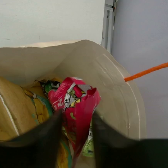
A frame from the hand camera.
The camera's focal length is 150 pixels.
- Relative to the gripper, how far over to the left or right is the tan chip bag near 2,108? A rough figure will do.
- My estimate is 3 inches left.
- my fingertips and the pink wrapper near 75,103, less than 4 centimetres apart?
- yes
